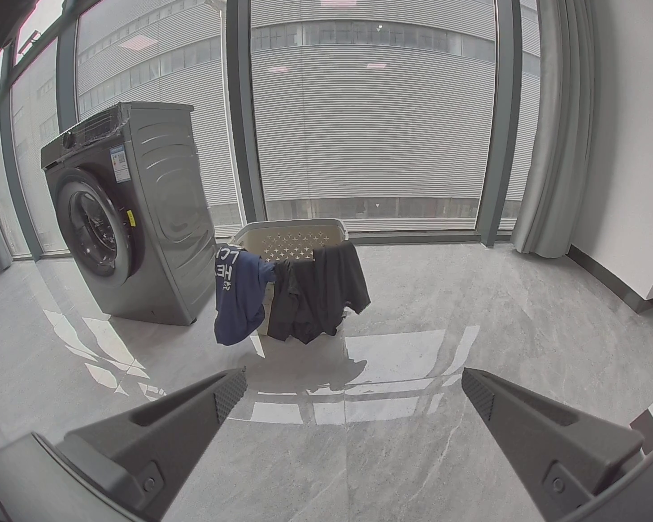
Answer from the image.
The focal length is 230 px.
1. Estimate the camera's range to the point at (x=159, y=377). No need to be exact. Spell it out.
Six hundred seventy millimetres.
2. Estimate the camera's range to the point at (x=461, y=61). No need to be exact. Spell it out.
Nine hundred twenty-eight millimetres.
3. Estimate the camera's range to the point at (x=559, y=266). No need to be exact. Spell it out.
One thousand forty-eight millimetres.
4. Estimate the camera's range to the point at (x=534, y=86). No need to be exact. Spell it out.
Eight hundred sixty-one millimetres.
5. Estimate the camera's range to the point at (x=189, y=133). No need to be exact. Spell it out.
Eight hundred twenty-five millimetres.
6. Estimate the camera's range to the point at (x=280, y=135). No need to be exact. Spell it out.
One thousand two hundred twenty-two millimetres.
